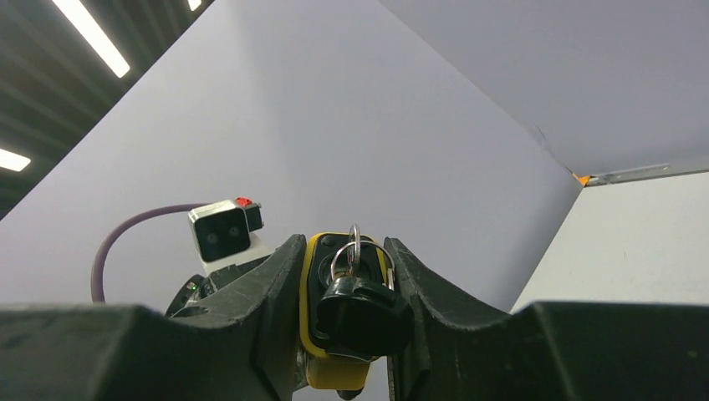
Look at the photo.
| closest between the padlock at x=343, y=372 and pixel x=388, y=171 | the padlock at x=343, y=372 |
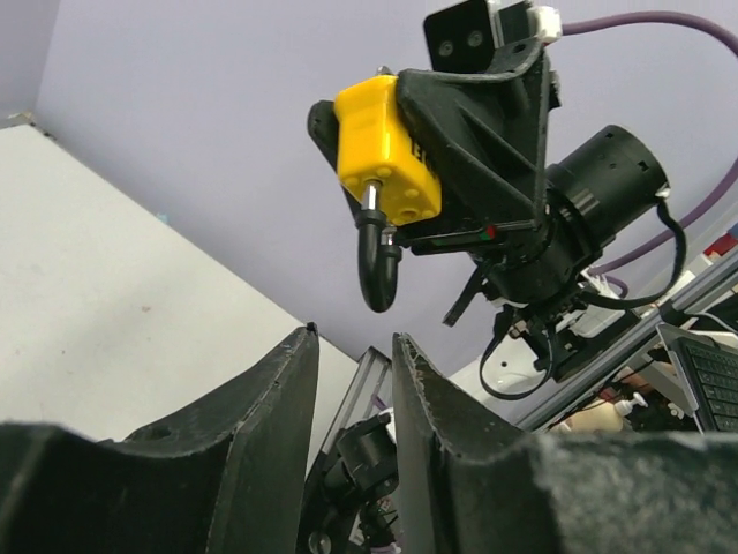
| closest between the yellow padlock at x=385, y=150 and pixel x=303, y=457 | pixel x=303, y=457 |
